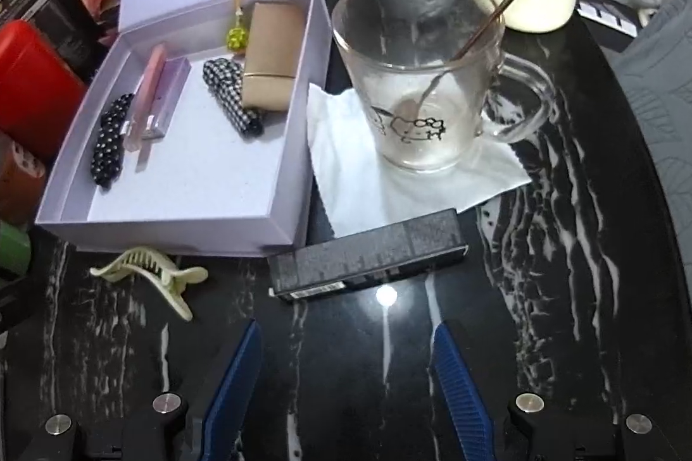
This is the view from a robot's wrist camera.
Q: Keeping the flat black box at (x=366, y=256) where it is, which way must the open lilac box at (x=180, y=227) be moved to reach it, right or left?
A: right
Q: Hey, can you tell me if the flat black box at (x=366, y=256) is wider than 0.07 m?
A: nope
